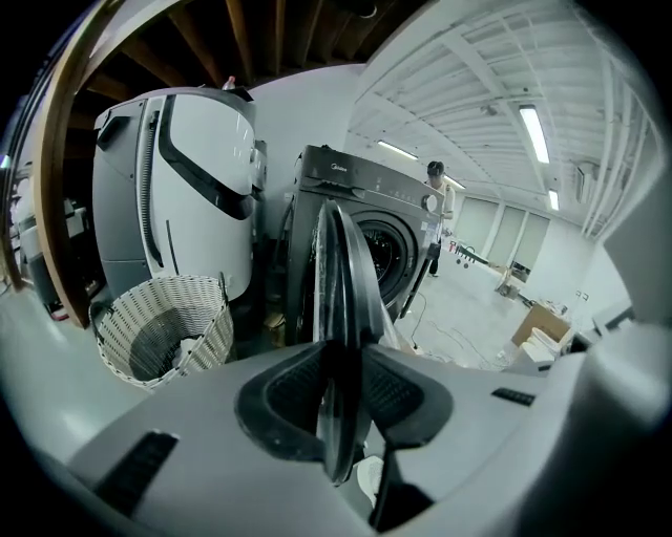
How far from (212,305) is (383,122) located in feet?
13.13

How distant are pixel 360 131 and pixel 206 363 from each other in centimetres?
468.6

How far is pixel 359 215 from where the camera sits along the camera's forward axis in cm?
50.6

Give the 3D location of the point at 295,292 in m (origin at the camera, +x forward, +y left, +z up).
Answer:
(0.565, 0.156, -0.094)

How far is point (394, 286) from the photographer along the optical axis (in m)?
0.72

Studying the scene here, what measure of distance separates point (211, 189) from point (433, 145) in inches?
169.94

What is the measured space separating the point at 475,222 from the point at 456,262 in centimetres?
312.1

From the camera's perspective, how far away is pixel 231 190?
0.46 metres

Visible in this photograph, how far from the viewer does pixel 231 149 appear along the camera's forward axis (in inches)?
16.11

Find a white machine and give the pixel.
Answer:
(180, 179)

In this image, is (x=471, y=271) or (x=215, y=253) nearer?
(x=215, y=253)

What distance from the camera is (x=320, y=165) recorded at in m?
0.40

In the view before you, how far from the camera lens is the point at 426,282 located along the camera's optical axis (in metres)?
2.68

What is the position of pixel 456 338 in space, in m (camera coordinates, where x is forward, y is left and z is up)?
(1.484, -1.354, -0.828)

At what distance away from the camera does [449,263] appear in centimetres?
305.4

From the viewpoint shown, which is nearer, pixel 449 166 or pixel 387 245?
pixel 387 245

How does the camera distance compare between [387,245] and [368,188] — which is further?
[387,245]

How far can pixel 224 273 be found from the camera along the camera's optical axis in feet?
1.77
